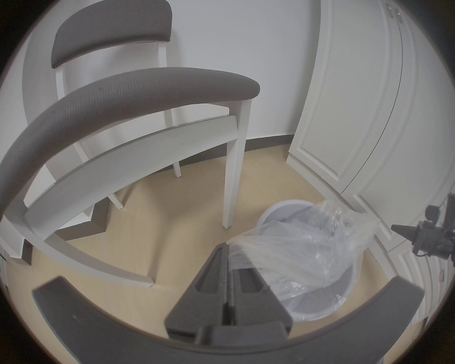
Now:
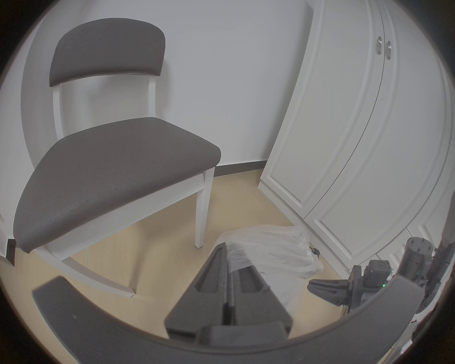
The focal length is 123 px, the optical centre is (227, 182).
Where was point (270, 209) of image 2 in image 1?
[302, 185]
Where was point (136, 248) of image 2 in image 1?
[156, 232]
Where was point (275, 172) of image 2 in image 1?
[306, 143]
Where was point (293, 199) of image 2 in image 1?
[328, 172]
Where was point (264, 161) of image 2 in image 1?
[291, 135]
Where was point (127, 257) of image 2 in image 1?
[146, 242]
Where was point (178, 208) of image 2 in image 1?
[201, 186]
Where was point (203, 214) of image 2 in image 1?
[234, 181]
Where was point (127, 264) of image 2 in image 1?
[146, 250]
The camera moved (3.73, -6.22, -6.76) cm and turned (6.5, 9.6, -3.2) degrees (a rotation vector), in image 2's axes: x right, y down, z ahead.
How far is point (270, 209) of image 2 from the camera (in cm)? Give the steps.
In image 1: (302, 185)
Lens distortion: too large to triangulate
Estimated depth: about 76.0 cm
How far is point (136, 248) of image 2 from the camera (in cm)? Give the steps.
In image 1: (156, 232)
Lens distortion: too large to triangulate
Estimated depth: about 39.9 cm
